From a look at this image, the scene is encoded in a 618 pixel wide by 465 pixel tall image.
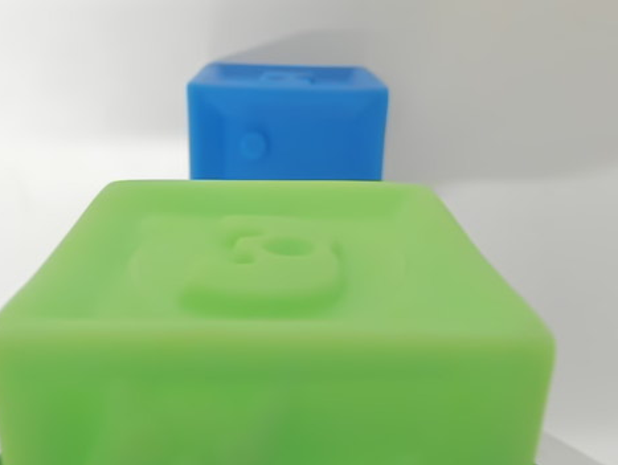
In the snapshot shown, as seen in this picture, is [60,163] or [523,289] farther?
[523,289]

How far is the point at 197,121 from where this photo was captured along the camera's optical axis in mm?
175

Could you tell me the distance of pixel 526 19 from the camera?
0.218 metres

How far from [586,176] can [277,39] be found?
0.116m

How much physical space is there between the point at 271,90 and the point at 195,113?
21 millimetres

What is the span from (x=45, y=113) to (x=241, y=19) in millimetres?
74

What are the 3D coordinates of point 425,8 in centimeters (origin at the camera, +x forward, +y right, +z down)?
(21.6, 3.8, -7.2)

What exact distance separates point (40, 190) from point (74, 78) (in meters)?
0.041

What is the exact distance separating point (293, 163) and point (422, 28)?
2.88 inches

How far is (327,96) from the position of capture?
174 mm

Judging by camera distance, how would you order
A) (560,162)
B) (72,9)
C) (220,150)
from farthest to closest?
(560,162) → (72,9) → (220,150)

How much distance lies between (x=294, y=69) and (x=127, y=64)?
0.056 metres

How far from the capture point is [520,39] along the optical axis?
220mm

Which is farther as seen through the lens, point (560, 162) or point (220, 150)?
point (560, 162)

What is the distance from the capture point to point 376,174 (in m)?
0.181

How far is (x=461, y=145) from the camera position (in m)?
0.231

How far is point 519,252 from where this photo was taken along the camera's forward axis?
244mm

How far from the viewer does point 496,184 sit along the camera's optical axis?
236mm

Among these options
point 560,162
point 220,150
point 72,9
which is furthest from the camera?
point 560,162

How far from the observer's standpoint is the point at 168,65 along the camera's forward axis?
21.9 cm

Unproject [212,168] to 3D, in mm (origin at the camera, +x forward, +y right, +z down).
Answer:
(179, -26, -17)

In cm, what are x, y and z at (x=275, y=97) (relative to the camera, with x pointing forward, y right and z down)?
(17.4, -0.9, -3.5)
